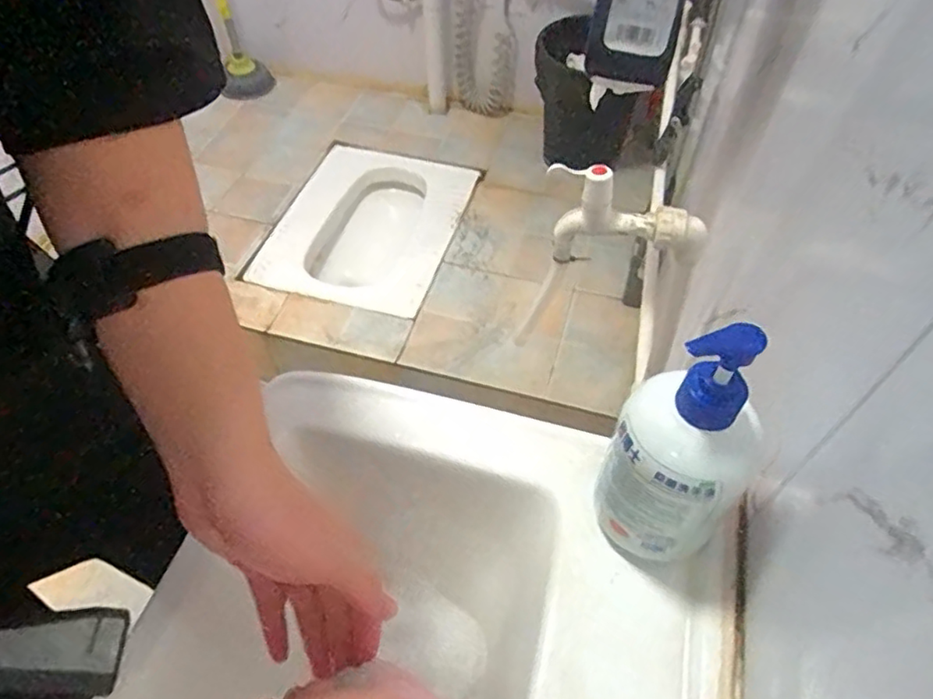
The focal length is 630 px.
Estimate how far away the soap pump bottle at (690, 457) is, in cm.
34.9
